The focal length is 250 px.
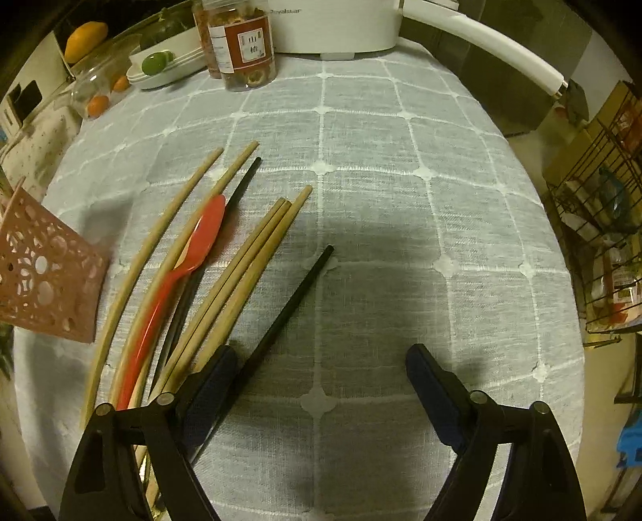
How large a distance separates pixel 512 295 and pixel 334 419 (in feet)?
0.434

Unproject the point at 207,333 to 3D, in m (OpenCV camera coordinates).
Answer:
(-0.061, 0.027, 0.118)

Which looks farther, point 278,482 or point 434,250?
point 434,250

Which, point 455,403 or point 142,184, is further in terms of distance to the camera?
point 142,184

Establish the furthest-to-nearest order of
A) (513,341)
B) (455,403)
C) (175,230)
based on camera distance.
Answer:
(175,230) > (513,341) > (455,403)

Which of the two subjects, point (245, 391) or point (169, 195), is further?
point (169, 195)

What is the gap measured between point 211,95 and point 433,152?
22.7cm

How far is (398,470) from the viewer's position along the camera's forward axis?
9.8 centimetres

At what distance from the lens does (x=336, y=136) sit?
16.2 cm

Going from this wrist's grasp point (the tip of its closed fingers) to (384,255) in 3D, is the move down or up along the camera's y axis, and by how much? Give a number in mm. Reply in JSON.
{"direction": "up", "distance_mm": 51}

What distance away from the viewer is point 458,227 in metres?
0.140

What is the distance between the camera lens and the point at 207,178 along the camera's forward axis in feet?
0.493

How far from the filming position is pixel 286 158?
0.155 meters

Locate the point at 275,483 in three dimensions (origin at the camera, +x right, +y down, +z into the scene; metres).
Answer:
(-0.025, 0.106, 0.095)

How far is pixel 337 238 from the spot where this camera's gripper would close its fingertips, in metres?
0.061

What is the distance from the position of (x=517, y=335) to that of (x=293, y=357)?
0.138 m

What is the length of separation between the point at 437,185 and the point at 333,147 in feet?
0.257

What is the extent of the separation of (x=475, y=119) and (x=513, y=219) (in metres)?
0.124

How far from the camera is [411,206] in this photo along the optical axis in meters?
0.144

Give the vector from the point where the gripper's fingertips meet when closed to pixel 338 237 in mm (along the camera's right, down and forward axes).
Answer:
(7, -61, 8)

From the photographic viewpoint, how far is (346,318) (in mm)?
123

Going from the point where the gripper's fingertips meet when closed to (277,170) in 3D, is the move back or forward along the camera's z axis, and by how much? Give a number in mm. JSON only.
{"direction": "forward", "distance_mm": 22}

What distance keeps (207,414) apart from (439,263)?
0.457 feet

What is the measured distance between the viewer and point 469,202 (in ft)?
0.479

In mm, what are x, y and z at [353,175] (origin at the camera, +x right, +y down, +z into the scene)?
(20, -70, 150)

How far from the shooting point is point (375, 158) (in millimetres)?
155

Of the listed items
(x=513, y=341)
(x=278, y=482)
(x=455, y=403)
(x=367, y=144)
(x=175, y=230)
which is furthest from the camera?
(x=367, y=144)
